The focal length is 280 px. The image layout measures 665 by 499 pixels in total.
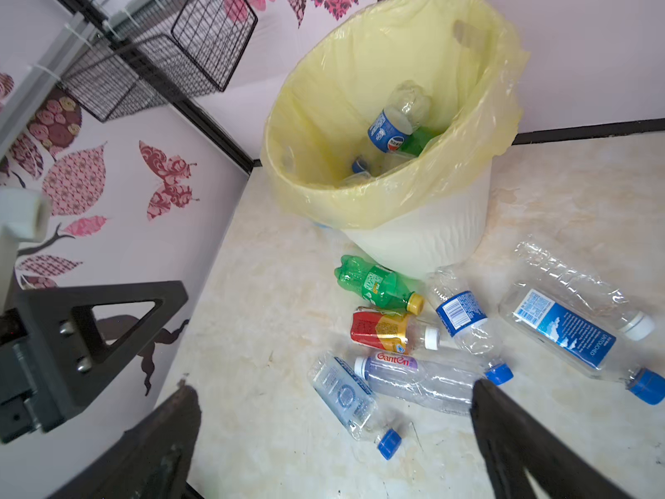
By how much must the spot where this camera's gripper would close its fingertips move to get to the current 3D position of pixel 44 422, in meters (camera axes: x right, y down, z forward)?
(-0.144, 0.035, 0.048)

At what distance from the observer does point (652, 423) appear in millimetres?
314

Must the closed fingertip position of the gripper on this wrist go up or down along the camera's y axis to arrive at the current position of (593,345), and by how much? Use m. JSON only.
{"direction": "down", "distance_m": 0.054}

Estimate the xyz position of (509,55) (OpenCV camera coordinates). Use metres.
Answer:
(0.138, -0.141, 0.210)

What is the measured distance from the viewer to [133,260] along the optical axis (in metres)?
0.668

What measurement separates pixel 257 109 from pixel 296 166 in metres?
0.409

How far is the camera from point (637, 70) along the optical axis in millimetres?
392

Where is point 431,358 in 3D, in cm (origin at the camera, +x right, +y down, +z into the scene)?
(15.3, 15.6, 43.8)

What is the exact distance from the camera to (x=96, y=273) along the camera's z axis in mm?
611

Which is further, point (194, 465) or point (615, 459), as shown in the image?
point (194, 465)

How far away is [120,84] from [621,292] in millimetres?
919

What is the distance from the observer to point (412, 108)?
440 millimetres

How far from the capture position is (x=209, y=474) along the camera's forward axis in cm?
54.4

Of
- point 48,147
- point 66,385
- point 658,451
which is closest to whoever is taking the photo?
point 66,385

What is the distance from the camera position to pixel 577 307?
0.372m

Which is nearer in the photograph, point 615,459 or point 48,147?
point 615,459

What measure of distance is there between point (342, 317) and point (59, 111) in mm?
656

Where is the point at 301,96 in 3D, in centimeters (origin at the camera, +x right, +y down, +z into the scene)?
(-4.3, -20.3, 38.7)

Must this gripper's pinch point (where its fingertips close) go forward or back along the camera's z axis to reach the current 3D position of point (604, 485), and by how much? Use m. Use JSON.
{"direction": "back", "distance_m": 0.040}

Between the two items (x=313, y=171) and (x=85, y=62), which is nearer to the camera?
(x=313, y=171)

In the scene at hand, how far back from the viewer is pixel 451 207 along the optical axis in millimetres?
296

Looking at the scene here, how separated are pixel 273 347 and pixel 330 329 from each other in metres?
0.132

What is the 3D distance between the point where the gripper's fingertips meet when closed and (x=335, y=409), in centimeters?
37.0

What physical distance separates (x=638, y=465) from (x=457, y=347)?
7.84 inches

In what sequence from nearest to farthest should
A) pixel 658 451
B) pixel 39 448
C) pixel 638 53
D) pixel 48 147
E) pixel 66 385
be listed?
1. pixel 66 385
2. pixel 658 451
3. pixel 638 53
4. pixel 48 147
5. pixel 39 448

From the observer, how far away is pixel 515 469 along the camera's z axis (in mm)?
80

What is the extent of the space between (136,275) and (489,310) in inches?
29.56
